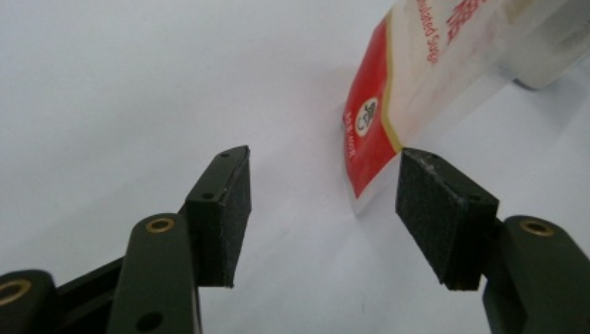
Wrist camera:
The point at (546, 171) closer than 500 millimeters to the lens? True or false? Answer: true
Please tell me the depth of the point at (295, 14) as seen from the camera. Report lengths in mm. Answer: 259 millimeters
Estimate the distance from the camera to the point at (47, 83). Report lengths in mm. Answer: 180 millimeters
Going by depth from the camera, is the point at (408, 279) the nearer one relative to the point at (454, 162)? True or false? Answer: true
